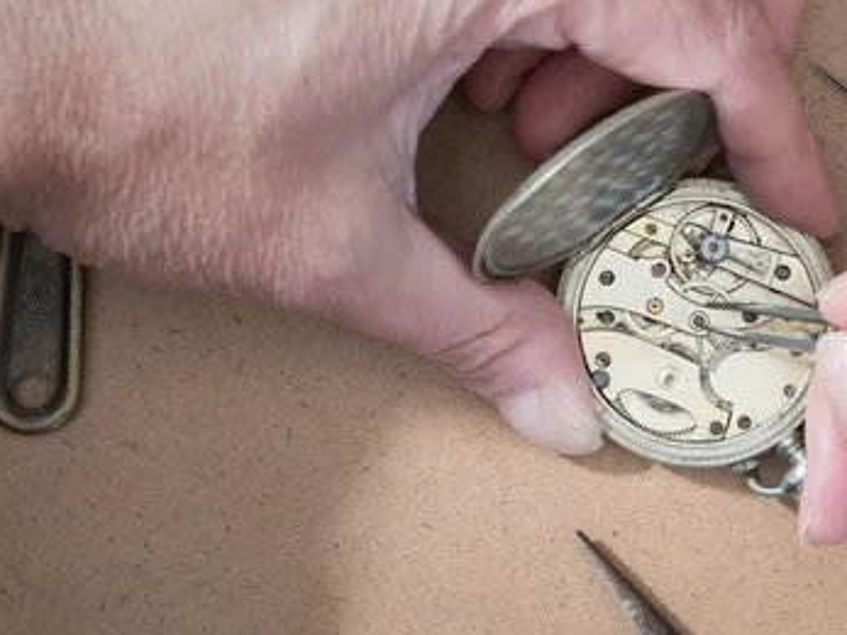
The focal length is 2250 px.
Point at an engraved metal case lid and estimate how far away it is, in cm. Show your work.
Location: (596, 184)
Endpoints: (474, 269), (709, 101)
Apparent size = √((709 - 474)² + (269 - 101)²) = 289 px
True size ≈ 4.6 cm
Distance = focal length · true size / apparent size = 2250 · 4.6 / 289 = 35.8 cm
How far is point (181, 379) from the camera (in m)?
0.388
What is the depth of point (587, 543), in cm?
38.7
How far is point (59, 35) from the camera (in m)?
0.338
